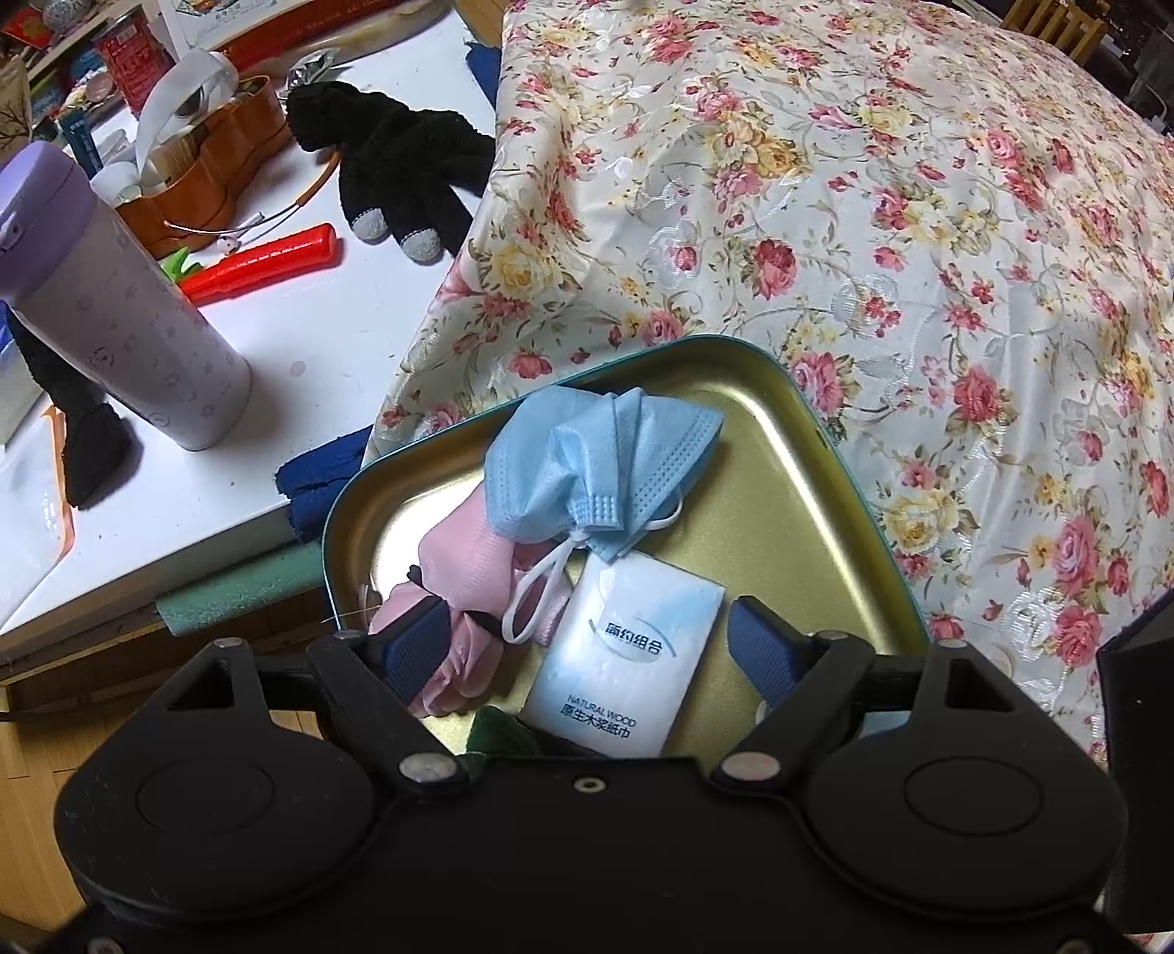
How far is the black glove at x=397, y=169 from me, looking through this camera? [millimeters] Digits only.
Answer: 277
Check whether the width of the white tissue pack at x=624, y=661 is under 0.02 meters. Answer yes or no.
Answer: No.
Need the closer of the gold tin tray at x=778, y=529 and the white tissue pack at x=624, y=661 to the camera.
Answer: white tissue pack
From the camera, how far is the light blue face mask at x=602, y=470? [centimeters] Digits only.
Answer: 16.9
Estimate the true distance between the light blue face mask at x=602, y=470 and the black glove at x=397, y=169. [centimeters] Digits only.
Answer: 24.4
